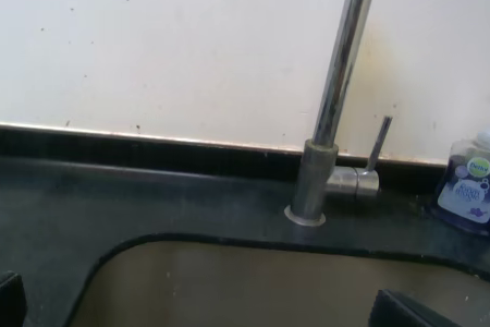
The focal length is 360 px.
Input: If the soap bottle at pixel (477,182) is tapped gently on its left side as the camera sees it, so it shifts a bit, are the faucet and the soap bottle at pixel (477,182) closer together or further apart afterwards?
Output: further apart
Input: If a pointer landed on the faucet when it was meant for the soap bottle at pixel (477,182), which direction would correct it, right or left?
Output: right
